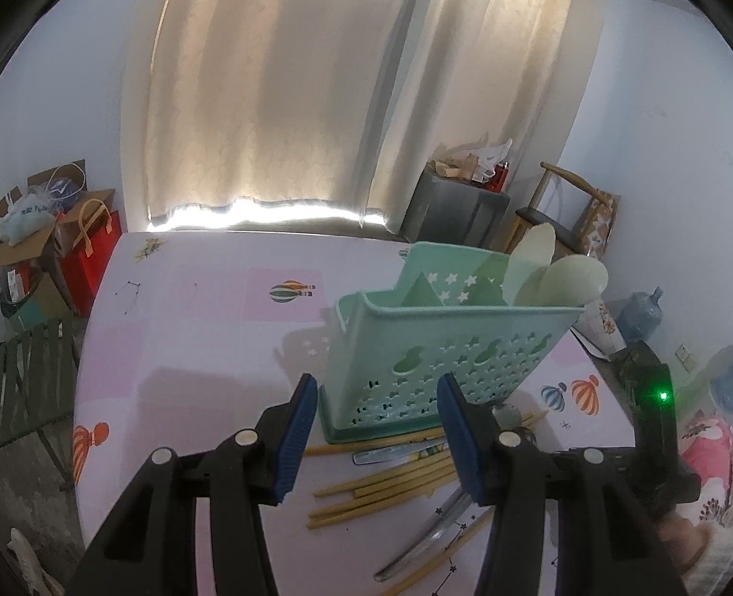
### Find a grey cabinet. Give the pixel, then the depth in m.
(451, 213), 1.5 meters

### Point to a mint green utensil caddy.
(441, 343)

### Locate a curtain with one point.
(354, 107)

